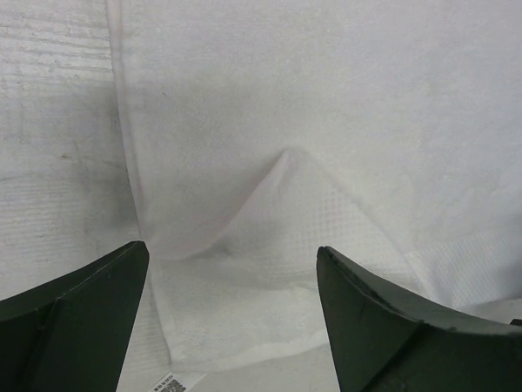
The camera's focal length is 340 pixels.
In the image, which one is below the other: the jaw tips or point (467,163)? the jaw tips
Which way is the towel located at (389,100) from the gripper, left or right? right
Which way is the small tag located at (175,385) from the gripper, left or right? left
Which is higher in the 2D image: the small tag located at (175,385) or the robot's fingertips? the robot's fingertips
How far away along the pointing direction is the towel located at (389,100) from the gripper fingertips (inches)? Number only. 4.8
